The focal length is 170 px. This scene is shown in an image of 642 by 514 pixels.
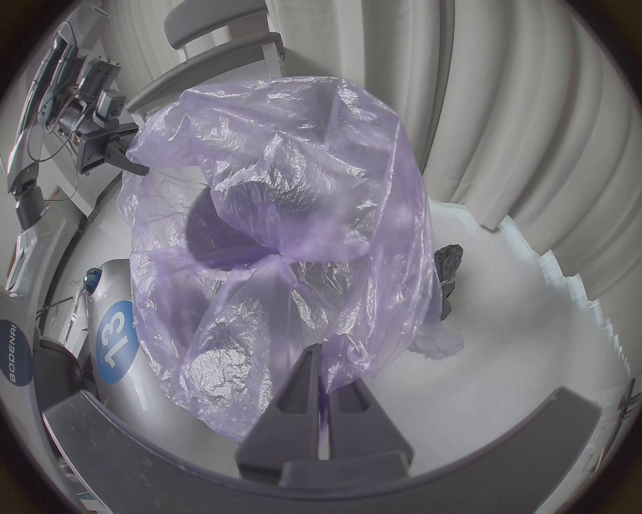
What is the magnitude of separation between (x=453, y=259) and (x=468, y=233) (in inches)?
12.22

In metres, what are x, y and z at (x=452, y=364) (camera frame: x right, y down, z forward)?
(0.258, 0.209, 0.252)

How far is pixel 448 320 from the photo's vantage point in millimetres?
300

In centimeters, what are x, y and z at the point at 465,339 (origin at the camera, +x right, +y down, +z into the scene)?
(29.9, 16.9, 27.2)

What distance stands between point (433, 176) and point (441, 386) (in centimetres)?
49.6

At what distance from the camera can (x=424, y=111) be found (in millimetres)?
269

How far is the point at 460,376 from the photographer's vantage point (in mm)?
235

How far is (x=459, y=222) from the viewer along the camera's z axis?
417 mm

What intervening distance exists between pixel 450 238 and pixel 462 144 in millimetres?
239

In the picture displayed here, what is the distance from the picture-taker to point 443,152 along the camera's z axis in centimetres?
32.6

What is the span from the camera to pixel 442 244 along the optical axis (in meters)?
0.39

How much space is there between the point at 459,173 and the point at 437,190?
8.1 cm

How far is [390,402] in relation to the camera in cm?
23.9

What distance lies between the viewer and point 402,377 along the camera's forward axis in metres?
0.26

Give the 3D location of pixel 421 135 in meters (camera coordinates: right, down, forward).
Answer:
(0.238, -0.289, 0.320)

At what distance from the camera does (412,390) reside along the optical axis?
0.801ft
